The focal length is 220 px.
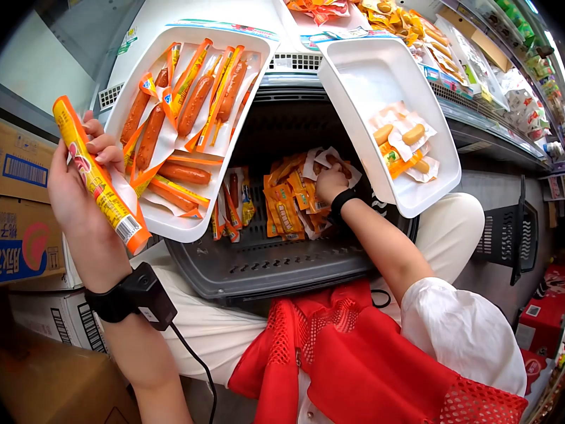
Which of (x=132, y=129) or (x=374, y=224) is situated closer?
(x=132, y=129)

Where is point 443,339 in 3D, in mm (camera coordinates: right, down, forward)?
(135, 104, 120)

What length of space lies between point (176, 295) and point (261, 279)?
0.496ft

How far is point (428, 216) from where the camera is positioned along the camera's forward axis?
1.222 ft

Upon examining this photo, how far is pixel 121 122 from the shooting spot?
0.255m

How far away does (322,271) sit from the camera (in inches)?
14.35

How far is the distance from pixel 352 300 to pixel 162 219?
1.136ft

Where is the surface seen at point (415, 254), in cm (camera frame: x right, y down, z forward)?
(19.3, 5.9, 26.9)

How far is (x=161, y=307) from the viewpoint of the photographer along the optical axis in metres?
0.156

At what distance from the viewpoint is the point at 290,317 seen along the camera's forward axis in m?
0.319

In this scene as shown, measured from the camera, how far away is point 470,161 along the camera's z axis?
3.362 ft

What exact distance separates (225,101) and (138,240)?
243 mm

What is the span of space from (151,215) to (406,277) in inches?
15.50

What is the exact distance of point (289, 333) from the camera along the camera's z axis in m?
0.289

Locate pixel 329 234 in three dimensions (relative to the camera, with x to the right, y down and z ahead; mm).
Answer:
(146, 71, 672)

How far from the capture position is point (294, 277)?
357mm

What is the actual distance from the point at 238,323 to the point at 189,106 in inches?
14.19

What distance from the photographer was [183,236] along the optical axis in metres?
0.259

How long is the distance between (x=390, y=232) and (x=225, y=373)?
35.6 cm
